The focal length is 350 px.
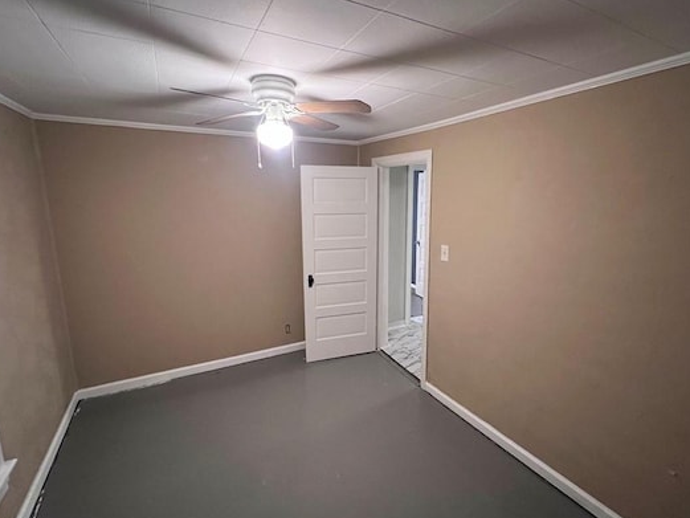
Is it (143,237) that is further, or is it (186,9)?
(143,237)

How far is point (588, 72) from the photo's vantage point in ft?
5.13

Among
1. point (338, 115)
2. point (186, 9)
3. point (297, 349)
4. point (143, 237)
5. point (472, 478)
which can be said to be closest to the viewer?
point (186, 9)

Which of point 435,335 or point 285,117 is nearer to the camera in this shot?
point 285,117

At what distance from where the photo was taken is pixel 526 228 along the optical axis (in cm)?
212

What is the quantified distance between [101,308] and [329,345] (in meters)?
2.05

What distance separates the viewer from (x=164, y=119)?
2809 millimetres

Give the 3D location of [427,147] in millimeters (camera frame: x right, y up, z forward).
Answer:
(700, 935, 2855)

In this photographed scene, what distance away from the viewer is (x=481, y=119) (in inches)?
92.0

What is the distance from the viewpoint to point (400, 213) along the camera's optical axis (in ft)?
14.6

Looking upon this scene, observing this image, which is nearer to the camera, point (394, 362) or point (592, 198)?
point (592, 198)

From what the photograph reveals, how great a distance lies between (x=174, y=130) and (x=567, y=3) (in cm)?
300

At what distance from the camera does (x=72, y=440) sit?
263cm

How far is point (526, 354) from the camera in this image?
220cm

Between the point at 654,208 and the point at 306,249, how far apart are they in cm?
266

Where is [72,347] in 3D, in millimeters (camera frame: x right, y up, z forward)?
(-2237, -728, 3056)

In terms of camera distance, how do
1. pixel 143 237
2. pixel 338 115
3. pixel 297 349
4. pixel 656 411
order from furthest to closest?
pixel 297 349, pixel 143 237, pixel 338 115, pixel 656 411

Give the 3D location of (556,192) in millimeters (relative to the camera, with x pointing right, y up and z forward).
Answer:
(1226, 383, 1917)

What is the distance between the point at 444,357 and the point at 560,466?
3.55ft

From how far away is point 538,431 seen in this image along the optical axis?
85.2 inches

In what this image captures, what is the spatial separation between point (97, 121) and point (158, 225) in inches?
35.4

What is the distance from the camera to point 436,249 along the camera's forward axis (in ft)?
9.49

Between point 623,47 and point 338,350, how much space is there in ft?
10.7
